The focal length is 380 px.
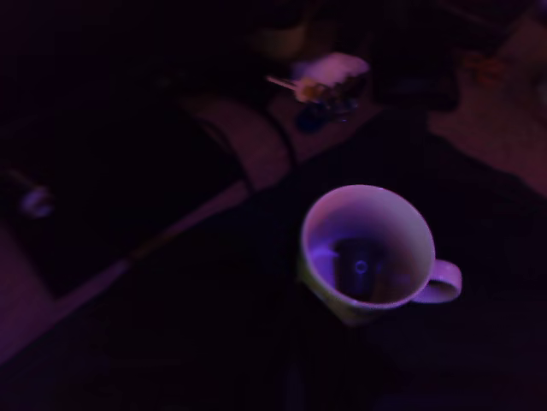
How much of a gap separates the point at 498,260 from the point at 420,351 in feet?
0.343

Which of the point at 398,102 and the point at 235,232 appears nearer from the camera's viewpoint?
the point at 235,232

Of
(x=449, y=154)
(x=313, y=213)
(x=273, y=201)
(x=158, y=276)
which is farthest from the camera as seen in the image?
(x=449, y=154)

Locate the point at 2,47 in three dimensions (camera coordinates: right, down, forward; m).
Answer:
(-0.128, -0.076, 0.181)

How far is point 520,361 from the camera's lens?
28.1 cm

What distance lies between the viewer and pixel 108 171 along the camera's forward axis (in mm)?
330

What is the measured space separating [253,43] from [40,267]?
29.1cm

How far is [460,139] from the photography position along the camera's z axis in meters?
0.391

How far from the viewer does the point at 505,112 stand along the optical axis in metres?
0.415

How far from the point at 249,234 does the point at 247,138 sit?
0.396ft

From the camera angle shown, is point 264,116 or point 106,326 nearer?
point 106,326

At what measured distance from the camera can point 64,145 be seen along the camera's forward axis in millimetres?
336

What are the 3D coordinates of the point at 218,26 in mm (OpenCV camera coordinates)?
(-39, -124, 263)

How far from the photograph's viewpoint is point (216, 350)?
26.5 centimetres

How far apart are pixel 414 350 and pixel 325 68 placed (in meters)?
0.279

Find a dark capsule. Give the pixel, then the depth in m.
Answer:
(359, 267), 0.275 m

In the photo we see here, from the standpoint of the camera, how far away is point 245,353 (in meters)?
0.266

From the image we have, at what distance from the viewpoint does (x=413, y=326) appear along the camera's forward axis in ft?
0.943
